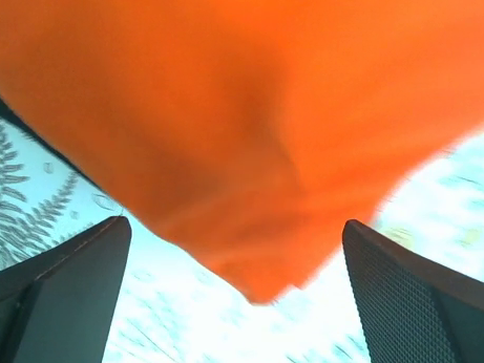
**How far am I from the orange cloth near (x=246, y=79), measured at the fingertips, in mm? Answer in a sentence.**
The orange cloth is located 66 mm from the end effector's fingertips.

